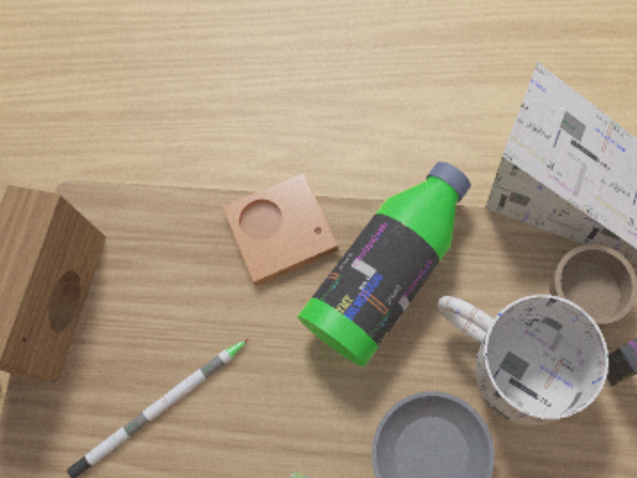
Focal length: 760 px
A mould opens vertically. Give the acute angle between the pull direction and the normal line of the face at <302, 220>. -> 0 degrees.
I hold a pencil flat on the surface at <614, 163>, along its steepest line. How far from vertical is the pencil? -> 58 degrees.
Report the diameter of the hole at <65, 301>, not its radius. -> 42 mm.
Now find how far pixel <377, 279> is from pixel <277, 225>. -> 104 mm.
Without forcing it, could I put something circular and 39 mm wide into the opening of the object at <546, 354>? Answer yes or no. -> Yes.
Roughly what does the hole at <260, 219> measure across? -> 31 mm.
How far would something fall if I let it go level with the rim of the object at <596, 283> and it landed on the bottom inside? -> 24 mm.
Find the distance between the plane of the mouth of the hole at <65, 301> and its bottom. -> 13 mm.
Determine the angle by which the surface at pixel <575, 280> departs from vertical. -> 90 degrees.
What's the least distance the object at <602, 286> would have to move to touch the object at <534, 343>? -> 6 mm.
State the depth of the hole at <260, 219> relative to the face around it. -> 6 mm.
